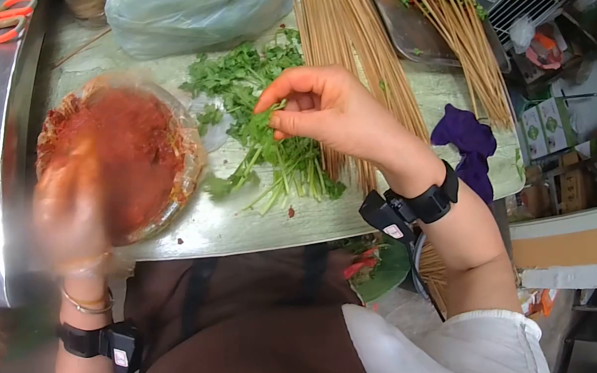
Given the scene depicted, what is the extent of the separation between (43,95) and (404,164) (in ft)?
1.674

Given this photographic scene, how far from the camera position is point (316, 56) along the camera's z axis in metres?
0.459

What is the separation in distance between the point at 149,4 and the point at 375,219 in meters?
0.358

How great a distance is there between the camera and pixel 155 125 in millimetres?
347

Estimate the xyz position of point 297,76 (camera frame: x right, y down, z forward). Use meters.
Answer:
(0.001, -0.092, 0.244)

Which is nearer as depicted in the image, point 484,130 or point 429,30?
point 484,130

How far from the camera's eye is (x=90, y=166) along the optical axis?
0.212 m

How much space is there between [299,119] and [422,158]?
112 millimetres

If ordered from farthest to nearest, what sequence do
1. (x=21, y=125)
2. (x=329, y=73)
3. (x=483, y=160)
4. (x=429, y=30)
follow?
(x=429, y=30) > (x=483, y=160) > (x=21, y=125) > (x=329, y=73)

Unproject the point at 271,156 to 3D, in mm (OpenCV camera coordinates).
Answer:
(-38, -41, 418)

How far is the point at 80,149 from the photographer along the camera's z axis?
0.207 meters

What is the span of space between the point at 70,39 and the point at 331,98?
0.456 meters

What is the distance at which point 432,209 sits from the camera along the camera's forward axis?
27.4 cm

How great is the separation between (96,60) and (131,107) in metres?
0.156

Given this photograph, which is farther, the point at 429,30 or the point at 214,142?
the point at 429,30

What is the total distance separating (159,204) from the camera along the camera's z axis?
12.88 inches

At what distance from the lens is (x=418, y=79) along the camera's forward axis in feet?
1.721

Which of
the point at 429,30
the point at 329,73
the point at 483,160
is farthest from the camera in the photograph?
the point at 429,30

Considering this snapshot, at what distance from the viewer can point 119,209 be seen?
0.292 m

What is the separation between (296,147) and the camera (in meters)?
0.417

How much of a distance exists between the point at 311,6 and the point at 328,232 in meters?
0.386

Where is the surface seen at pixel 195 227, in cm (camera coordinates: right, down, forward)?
(-13.3, 5.5, 37.8)

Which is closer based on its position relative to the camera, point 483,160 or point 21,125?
point 21,125
